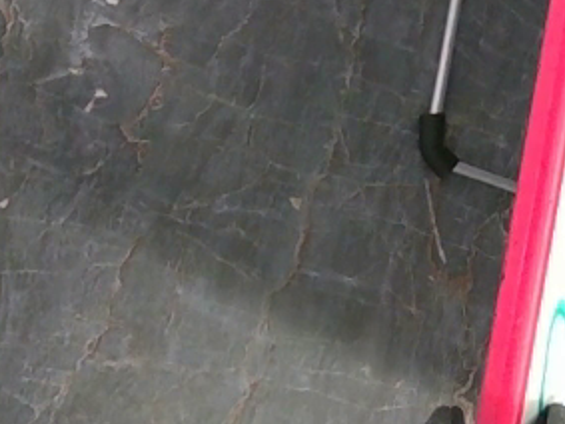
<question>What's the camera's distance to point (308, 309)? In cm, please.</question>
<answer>Somewhere near 33.5 centimeters.</answer>
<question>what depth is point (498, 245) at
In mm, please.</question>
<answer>About 364 millimeters.</answer>
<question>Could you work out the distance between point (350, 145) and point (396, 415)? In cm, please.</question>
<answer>Looks like 10.8 centimeters.</answer>
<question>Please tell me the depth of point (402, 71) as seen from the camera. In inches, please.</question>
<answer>Estimated at 14.0 inches.</answer>
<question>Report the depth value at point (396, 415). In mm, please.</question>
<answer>Roughly 342 millimeters.</answer>
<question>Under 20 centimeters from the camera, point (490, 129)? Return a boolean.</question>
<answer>False</answer>
